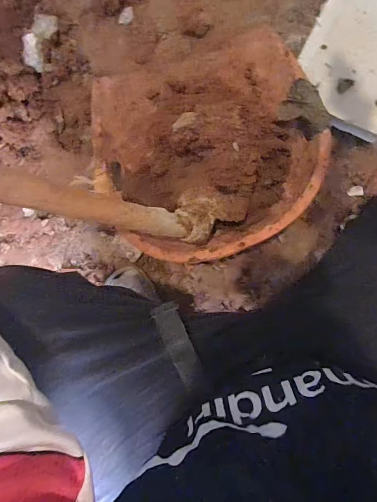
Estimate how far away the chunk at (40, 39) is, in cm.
68.4
